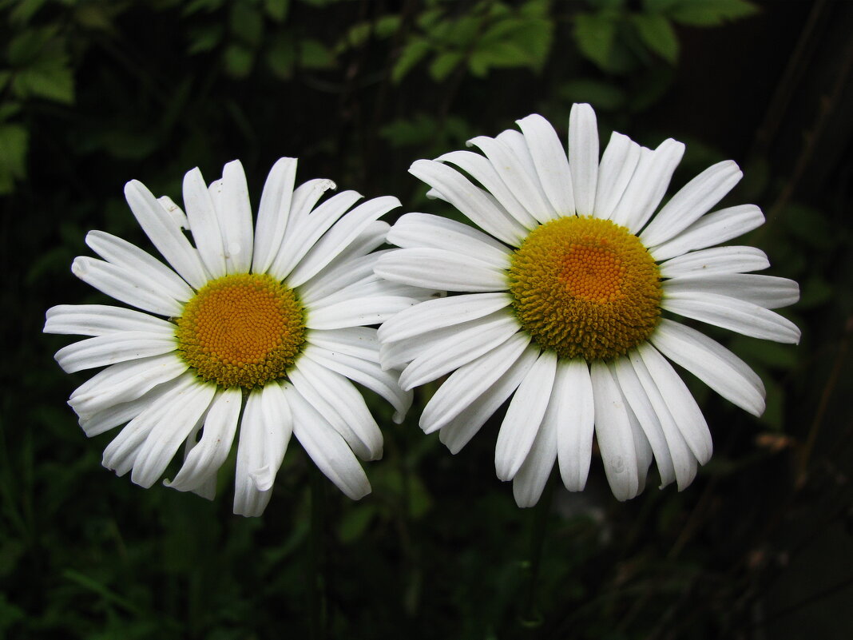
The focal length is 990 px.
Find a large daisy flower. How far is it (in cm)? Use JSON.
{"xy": [580, 302], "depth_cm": 12.5}
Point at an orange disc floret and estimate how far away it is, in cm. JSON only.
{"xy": [585, 288], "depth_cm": 12.6}
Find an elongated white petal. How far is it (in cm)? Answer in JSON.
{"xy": [731, 315], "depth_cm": 12.2}
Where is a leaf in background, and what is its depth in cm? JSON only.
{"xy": [595, 37], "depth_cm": 18.5}
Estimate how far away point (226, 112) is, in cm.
23.8
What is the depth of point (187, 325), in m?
0.131
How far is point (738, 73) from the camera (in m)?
0.229
